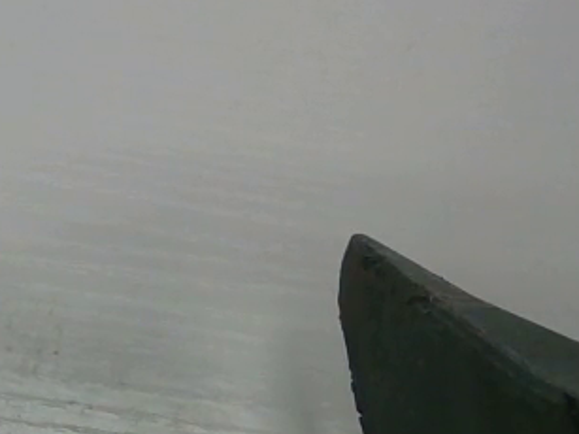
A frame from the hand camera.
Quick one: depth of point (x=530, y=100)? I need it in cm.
Close to 22.0 cm.

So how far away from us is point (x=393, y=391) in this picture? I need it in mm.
About 128 mm from the camera.

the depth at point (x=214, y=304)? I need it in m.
It's roughly 0.187 m from the lens.

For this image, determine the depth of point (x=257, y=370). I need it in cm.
Roughly 18.2 cm from the viewpoint.

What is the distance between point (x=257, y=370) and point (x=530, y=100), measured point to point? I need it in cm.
About 9.9 cm, straight-line.

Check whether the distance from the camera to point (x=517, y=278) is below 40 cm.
Yep.

